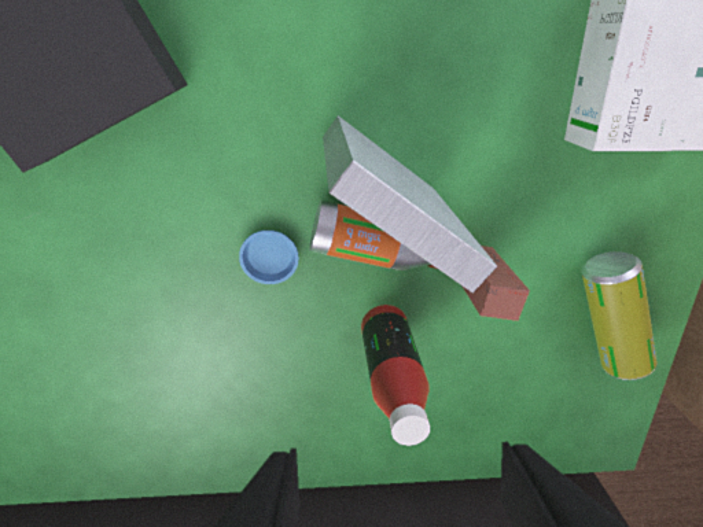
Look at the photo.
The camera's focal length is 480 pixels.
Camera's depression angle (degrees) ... 65
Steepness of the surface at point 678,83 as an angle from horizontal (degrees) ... 0
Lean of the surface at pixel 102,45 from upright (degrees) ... 90
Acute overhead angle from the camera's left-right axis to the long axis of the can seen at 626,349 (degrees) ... 68
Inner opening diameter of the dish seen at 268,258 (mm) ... 50
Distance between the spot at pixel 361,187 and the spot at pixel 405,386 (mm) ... 195
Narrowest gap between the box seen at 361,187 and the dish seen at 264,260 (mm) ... 94
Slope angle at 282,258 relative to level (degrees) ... 1
